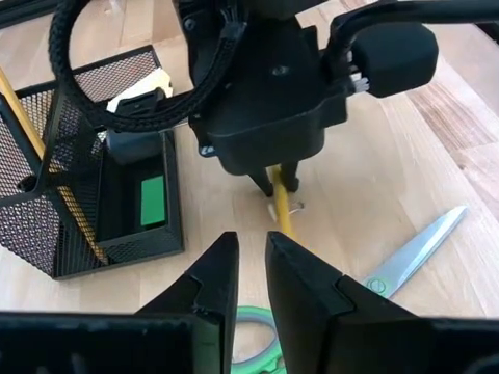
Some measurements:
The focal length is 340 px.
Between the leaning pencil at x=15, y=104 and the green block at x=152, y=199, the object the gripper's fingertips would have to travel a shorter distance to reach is the green block.
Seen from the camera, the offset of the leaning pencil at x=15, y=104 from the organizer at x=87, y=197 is 4.8cm left, 6.3cm up and 0.3cm back.
